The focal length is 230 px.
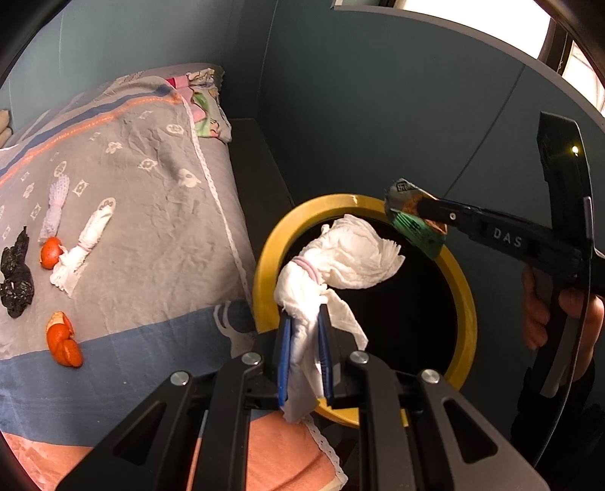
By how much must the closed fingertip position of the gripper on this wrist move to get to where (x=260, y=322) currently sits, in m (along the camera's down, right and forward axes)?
(0.017, -0.033, 0.046)

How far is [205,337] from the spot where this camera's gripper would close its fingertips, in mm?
140

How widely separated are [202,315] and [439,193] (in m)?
0.43

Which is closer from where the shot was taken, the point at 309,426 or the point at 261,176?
the point at 309,426

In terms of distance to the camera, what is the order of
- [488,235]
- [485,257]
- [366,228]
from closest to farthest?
1. [488,235]
2. [366,228]
3. [485,257]

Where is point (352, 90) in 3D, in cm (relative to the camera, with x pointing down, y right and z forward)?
(-46.3, 13.9, 51.7)

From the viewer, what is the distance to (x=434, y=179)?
37.3 centimetres

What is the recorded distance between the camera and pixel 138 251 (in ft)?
0.82

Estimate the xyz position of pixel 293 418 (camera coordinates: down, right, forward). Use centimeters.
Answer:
(8.5, -0.5, 10.0)

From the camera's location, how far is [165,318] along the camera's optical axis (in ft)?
0.70

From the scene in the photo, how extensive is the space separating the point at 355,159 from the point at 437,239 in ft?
1.56

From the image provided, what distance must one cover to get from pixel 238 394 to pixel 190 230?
0.27 m

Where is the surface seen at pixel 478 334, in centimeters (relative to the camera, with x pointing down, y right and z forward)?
(14.0, 31.8, 31.4)

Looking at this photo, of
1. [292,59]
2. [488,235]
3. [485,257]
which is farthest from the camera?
[292,59]

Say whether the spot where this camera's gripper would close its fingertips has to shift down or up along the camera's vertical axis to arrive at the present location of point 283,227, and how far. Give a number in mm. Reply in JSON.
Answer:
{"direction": "up", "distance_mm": 64}

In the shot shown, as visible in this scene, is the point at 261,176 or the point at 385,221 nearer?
the point at 385,221

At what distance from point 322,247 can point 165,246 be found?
22.5 centimetres

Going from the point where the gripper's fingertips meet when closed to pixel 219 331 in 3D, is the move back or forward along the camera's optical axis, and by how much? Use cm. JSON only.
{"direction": "forward", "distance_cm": 9.3}

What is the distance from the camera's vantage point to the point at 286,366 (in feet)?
0.27

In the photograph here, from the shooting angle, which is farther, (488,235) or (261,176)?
(261,176)

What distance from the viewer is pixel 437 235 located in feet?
0.59

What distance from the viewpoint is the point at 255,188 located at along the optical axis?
1054 millimetres

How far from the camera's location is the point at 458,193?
12.99 inches

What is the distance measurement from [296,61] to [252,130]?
671 mm

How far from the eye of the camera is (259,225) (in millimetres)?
936

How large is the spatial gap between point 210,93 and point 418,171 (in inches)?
27.76

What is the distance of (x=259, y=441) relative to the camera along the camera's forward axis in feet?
0.55
